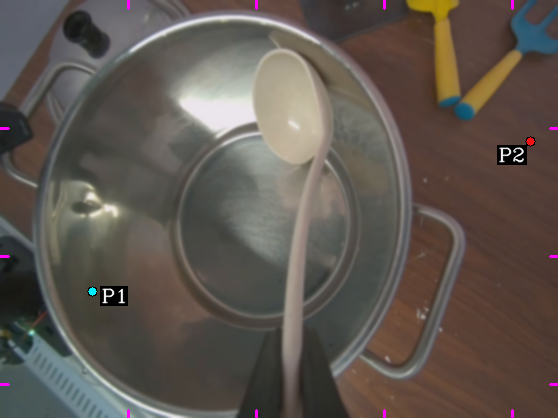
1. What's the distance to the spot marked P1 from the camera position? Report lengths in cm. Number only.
19.7
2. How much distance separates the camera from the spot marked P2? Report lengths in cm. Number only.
29.2
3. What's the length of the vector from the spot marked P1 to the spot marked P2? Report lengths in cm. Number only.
50.3
